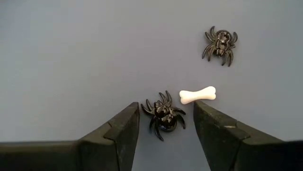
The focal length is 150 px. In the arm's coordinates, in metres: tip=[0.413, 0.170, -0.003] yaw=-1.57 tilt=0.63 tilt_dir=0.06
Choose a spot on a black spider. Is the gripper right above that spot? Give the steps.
Black spider: at (163, 115)
Spot straight below the gripper: (166, 111)
Gap right in the image ~ -0.002 m
Gap up in the image ~ -0.003 m
Image right, in the arm's axes = (cos(yaw), sin(yaw)) = (cos(-1.57), sin(-1.57)) = (0.001, -1.000)
Image up, in the arm's axes = (-sin(yaw), cos(yaw)) = (1.000, 0.001)
Move = gap right * image right + gap up * image up = -0.002 * (0.001, -1.000) + (-0.003) * (1.000, 0.001) = (-0.003, 0.002) m
Target = tip + move = (0.413, 0.170) + (-0.003, 0.002) = (0.410, 0.172) m
Distance to move = sqrt((-0.003)**2 + 0.002**2) = 0.004 m
Lined up (within 0.02 m)? 0.004 < 0.02, so yes
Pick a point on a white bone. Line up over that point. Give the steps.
White bone: at (197, 95)
Spot straight below the gripper: (166, 111)
Gap right in the image ~ 0.023 m
Gap up in the image ~ 0.011 m
Image right, in the arm's axes = (cos(yaw), sin(yaw)) = (cos(-1.57), sin(-1.57)) = (0.001, -1.000)
Image up, in the arm's axes = (-sin(yaw), cos(yaw)) = (1.000, 0.001)
Move = gap right * image right + gap up * image up = 0.023 * (0.001, -1.000) + 0.011 * (1.000, 0.001) = (0.011, -0.023) m
Target = tip + move = (0.413, 0.170) + (0.011, -0.023) = (0.424, 0.147) m
Distance to move = sqrt(0.011**2 + (-0.023)**2) = 0.025 m
Already lined up (within 0.02 m)? 0.025 >= 0.02, so no
